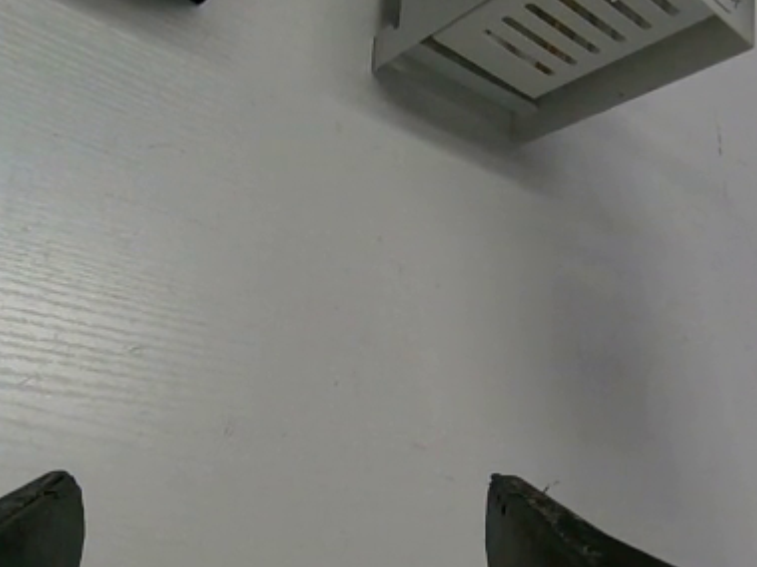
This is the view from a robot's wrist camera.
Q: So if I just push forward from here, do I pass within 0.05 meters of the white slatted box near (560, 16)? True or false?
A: false
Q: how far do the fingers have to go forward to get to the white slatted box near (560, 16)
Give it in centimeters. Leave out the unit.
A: 26.0
